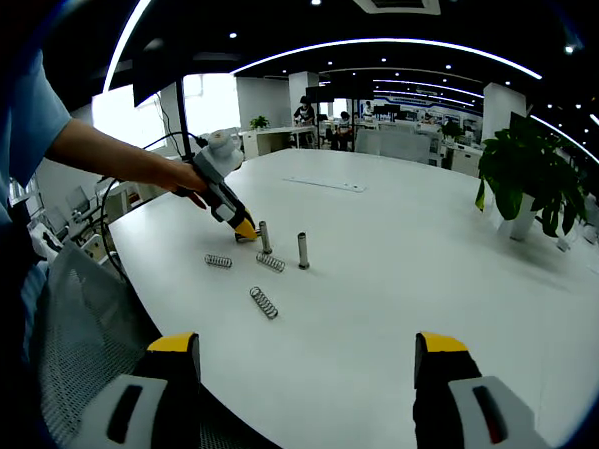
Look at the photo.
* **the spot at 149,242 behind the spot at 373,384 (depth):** 0.9 ft.
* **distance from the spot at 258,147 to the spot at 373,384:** 13.4 ft.
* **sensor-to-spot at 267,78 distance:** 16.7 ft.
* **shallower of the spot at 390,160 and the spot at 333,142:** The spot at 390,160.
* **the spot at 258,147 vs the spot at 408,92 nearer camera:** The spot at 258,147.
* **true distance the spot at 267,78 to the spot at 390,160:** 19.4 ft.
